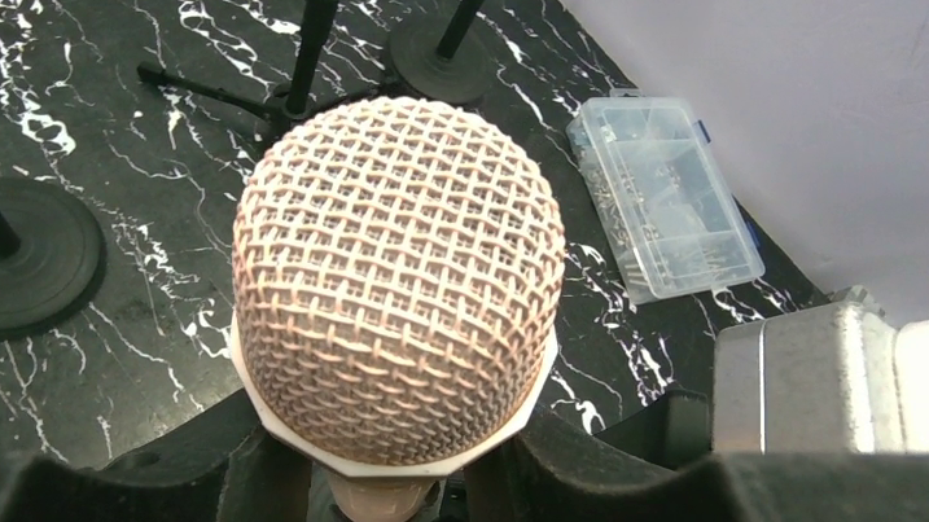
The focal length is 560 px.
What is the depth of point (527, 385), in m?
0.087
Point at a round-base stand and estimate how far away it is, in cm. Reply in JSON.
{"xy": [1, 298], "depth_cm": 33.9}
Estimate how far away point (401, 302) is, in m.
0.072
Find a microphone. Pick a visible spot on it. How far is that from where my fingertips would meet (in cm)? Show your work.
Where the fingertips would meet: at (389, 358), depth: about 14.9 cm
Microphone: at (398, 231), depth: about 7.3 cm
Forward = object depth - fingertip depth = 7.3 - 14.9 = -7.6 cm
Right of the fingertips: about 0.2 cm
Down from the fingertips: about -2.6 cm
Total distance = sqrt(forward^2 + right^2 + down^2) = sqrt((-7.6)^2 + 0.2^2 + (-2.6)^2) = 8.0 cm
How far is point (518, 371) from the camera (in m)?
0.081
